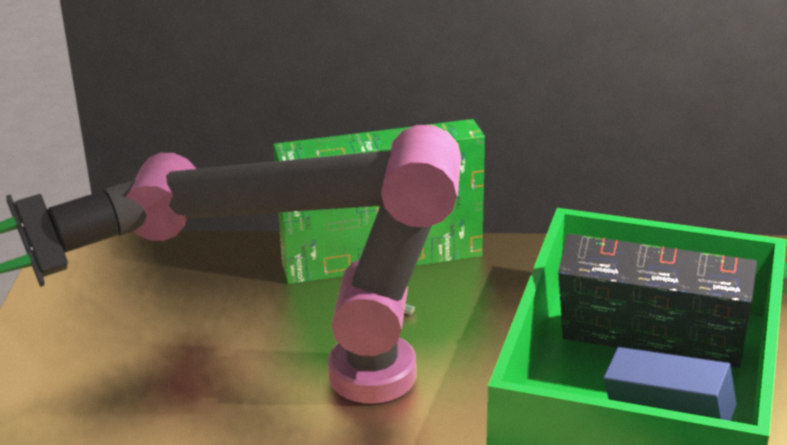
The longest measurement of the block located at (671, 383) is around 0.14 m.
The real-world width of the block located at (671, 383) is close to 0.06 m.
